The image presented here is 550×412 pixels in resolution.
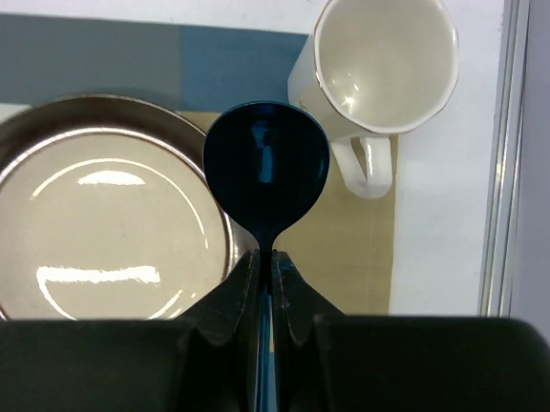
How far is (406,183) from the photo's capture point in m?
0.32

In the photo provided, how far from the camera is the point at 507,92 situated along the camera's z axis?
344 mm

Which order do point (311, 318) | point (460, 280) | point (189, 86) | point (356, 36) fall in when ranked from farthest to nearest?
point (460, 280), point (189, 86), point (356, 36), point (311, 318)

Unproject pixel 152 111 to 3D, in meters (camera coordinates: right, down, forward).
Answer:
(-0.086, -0.066, 0.259)

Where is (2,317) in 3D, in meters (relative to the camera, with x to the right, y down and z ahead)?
(-0.194, 0.079, 0.260)

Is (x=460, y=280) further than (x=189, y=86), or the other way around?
(x=460, y=280)

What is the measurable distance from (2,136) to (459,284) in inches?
14.96

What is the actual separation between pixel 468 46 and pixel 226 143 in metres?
0.30

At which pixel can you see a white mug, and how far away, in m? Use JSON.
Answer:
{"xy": [382, 51], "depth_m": 0.233}

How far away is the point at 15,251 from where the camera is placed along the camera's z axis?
0.27m

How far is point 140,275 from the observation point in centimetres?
28.6

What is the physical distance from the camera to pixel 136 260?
0.28 metres

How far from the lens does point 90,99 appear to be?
25.1cm

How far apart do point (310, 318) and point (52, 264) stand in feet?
0.85

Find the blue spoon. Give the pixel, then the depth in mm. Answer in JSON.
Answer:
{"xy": [266, 171], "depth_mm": 125}

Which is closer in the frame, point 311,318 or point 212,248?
point 311,318

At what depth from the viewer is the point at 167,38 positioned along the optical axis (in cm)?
27.9

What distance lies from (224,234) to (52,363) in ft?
0.85

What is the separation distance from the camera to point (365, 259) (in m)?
0.32
